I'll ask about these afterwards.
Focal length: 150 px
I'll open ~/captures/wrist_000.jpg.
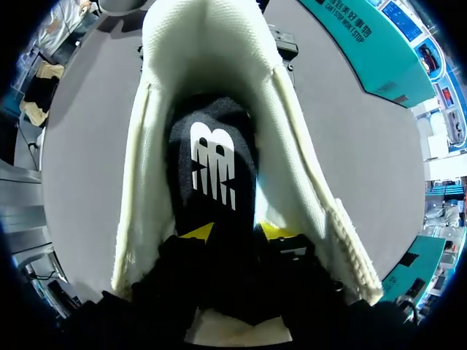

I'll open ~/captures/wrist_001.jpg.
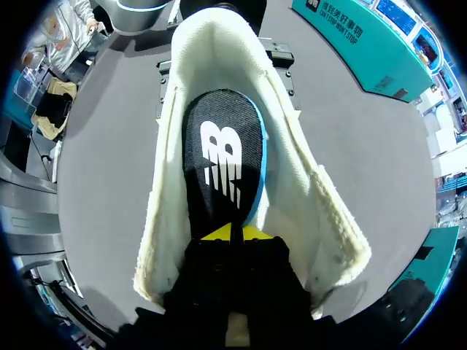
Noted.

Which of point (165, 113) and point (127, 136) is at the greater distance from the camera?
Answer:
point (127, 136)
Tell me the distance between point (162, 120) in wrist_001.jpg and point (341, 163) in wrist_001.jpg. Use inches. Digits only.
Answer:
7.5
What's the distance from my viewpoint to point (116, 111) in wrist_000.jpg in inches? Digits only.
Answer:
5.2
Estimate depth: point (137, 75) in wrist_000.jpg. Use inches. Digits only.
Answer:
5.5
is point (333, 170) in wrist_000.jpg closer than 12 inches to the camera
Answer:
Yes.
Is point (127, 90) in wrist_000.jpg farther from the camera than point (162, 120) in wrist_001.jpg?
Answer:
Yes.
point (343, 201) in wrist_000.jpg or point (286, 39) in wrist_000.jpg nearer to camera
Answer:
point (286, 39) in wrist_000.jpg
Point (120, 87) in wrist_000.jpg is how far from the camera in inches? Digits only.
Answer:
5.3
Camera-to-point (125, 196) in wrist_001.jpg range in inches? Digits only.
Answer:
5.8
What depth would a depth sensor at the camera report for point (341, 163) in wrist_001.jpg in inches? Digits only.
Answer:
6.3
